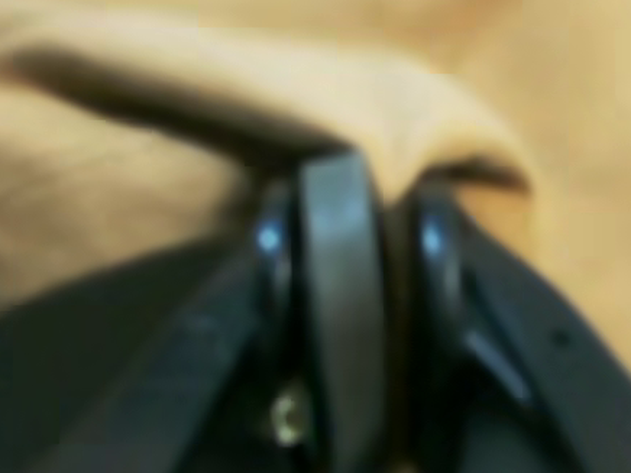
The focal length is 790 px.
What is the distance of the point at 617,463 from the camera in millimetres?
61

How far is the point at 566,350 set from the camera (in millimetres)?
77

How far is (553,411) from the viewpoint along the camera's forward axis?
6.7cm

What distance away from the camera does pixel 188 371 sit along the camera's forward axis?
8.0 cm

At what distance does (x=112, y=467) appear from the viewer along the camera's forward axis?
0.067 meters
